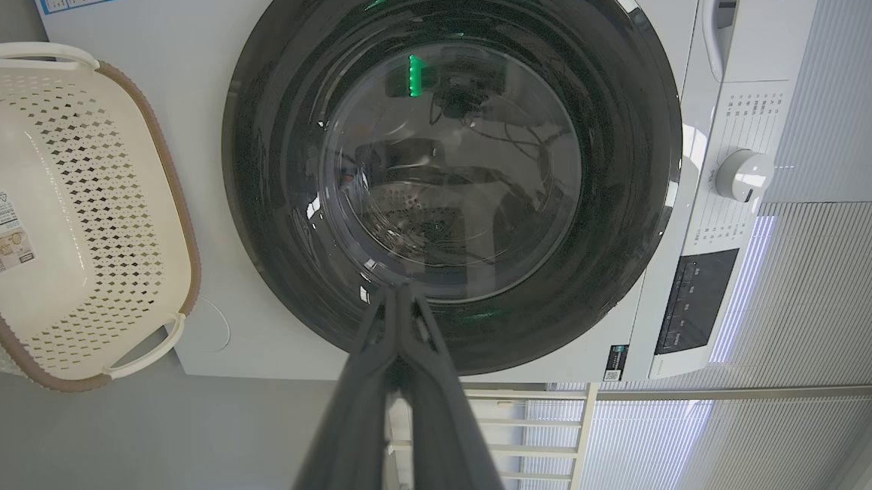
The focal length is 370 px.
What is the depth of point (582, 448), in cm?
143.7
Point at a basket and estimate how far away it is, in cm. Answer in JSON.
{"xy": [64, 264], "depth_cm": 42.0}
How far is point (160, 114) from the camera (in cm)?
40.4
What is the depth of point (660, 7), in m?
0.32
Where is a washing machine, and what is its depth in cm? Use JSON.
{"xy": [441, 124], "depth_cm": 39.0}
